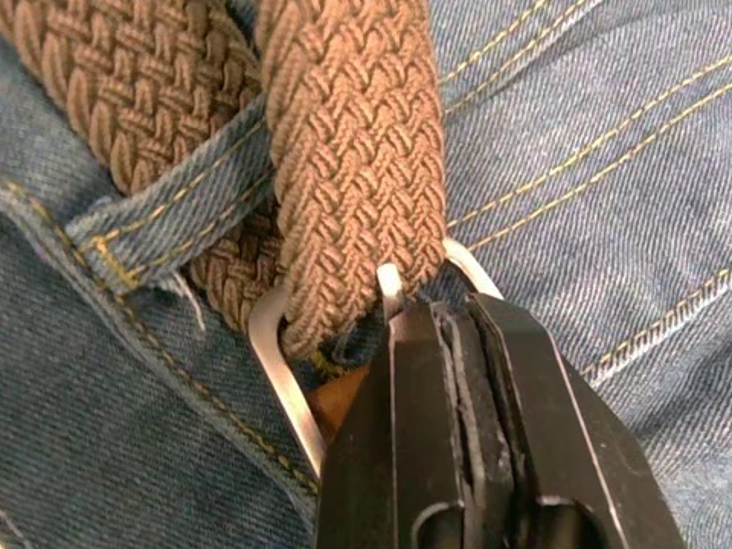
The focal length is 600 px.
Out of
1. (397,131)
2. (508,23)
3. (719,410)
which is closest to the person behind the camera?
(397,131)

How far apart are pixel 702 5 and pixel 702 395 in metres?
0.103

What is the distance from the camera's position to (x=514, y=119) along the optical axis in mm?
129

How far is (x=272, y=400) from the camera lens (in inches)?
4.04

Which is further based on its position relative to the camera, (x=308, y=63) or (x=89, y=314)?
(x=89, y=314)

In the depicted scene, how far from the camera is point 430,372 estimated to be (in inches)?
2.80

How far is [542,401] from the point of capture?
0.214 ft

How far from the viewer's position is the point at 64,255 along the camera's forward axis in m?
0.090

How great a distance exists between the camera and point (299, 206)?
0.089 meters

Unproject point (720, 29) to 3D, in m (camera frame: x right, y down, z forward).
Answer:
(0.088, -0.061, 0.142)

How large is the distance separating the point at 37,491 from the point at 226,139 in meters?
0.067

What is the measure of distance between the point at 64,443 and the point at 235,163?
0.184ft

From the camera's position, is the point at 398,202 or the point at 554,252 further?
the point at 554,252

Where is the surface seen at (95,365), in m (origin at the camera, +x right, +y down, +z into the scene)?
(-0.047, 0.016, 0.107)

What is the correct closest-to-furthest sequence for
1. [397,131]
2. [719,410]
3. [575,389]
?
[575,389], [397,131], [719,410]

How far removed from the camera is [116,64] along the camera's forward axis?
0.091 meters

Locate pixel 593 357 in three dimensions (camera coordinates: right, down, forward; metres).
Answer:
(0.045, 0.016, 0.115)

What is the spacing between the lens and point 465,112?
0.128m

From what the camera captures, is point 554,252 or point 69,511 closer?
point 69,511

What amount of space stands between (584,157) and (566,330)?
4.0cm

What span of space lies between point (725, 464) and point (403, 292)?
0.079 m

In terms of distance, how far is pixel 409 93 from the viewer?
8.8 cm

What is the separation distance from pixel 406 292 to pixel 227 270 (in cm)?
3.0
